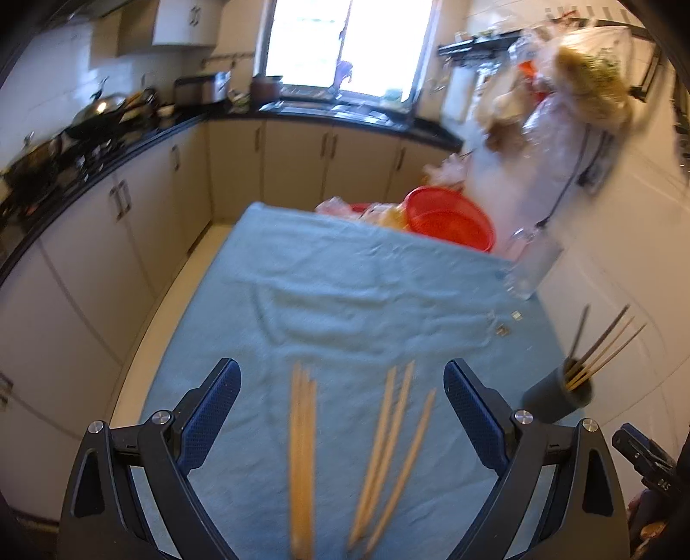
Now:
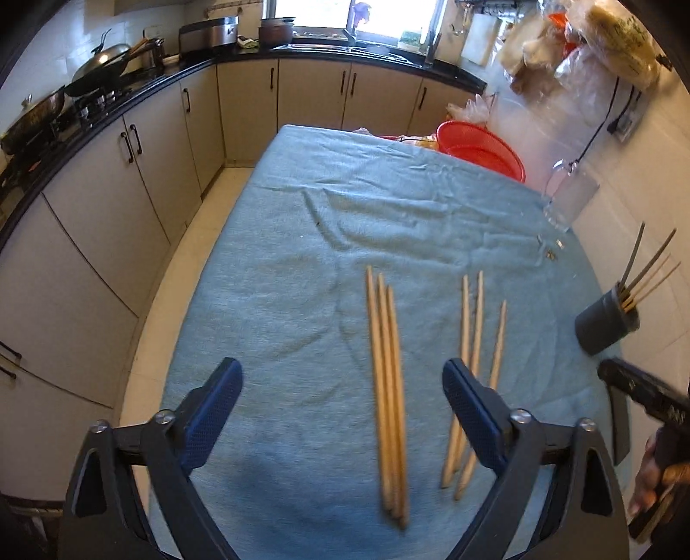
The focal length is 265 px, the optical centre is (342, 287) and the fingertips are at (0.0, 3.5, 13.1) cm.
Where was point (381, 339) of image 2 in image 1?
[298, 427]
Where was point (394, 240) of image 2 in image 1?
[327, 334]
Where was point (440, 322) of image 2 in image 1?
[359, 413]
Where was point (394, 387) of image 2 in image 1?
[307, 467]
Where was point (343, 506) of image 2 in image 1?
[260, 551]
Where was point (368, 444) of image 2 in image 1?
[281, 508]
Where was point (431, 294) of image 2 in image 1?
[354, 387]
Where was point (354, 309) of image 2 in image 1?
[279, 399]
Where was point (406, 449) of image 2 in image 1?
[314, 516]
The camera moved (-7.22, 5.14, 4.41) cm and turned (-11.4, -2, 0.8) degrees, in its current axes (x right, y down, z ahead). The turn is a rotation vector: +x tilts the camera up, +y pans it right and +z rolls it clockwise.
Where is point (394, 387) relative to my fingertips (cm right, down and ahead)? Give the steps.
In image 1: (307, 467)
Lens distortion: too large to triangulate
Estimated depth ≈ 21.9 cm
Right of the camera ≈ 4.6 cm
Down from the camera ≈ 8.9 cm
Offset = (right, down, depth) − fingertips = (4.6, 8.9, 21.9) − (0.0, 3.5, 13.1) = (4.6, 5.4, 8.8) cm
Would the fingertips close on that exact spot? no
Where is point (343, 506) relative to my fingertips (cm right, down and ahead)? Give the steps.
In image 1: (260, 551)
Lens distortion: too large to triangulate
Estimated depth ≈ 15.6 cm
Right of the camera ≈ 0.1 cm
Down from the camera ≈ 17.4 cm
Offset = (right, down, depth) − fingertips = (0.1, 17.4, 15.6) − (0.0, 3.5, 13.1) = (0.1, 13.9, 2.5) cm
Would the fingertips close on that exact spot? no
